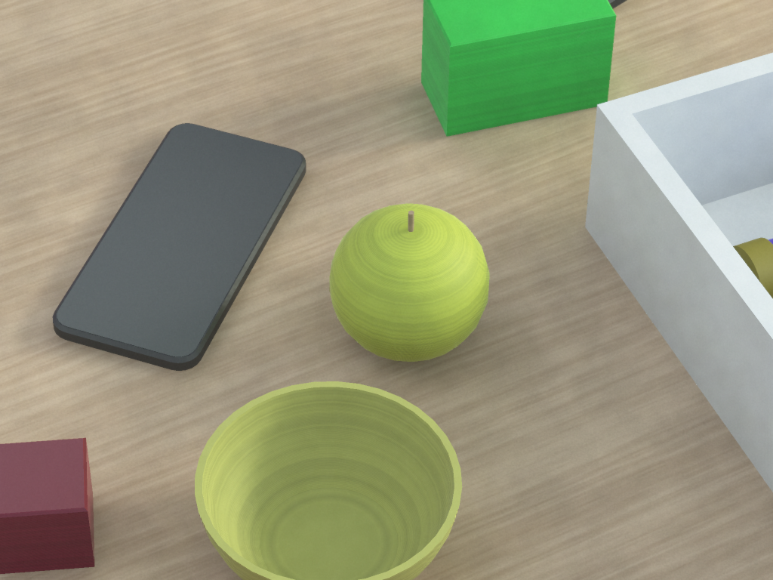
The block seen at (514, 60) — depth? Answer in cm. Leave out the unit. 112.1
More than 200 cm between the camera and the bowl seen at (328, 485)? No.
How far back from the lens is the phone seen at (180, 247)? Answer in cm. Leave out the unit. 108.0
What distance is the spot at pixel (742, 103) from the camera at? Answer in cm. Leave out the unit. 107.3
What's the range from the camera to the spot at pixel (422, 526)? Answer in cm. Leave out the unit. 96.5
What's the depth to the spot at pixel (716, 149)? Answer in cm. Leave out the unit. 108.7
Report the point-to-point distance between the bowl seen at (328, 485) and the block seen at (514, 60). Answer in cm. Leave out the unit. 24.4
